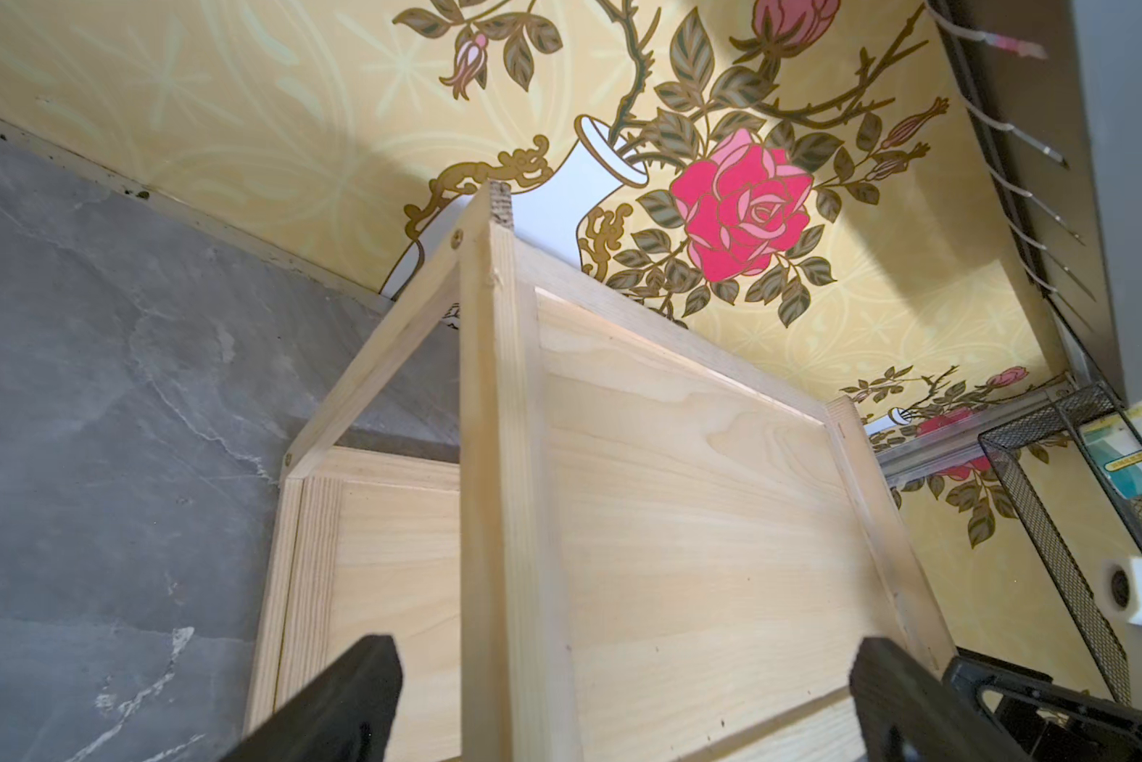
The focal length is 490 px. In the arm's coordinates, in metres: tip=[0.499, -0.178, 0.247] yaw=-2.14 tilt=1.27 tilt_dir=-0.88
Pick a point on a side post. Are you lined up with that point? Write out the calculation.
Side post: at (507, 494)
Spot straight below the gripper: (527, 685)
Offset right in the picture ≈ -0.014 m
Offset up in the picture ≈ 0.040 m
Picture right, in the arm's axes = (cos(yaw), sin(yaw)) = (cos(-2.14), sin(-2.14)) = (-0.539, -0.842)
Picture up, in the arm's axes = (-sin(yaw), cos(yaw)) = (0.842, -0.539)
Move = offset right · picture right + offset up · picture up = -0.014 · (-0.539, -0.842) + 0.040 · (0.842, -0.539) = (0.041, -0.010) m
Target = tip + move = (0.499, -0.178) + (0.041, -0.010) = (0.540, -0.188) m
Length of the move = √(0.041² + (-0.010)²) = 0.042 m
Lined up (within 0.02 m)? 0.042 ≥ 0.02, so no
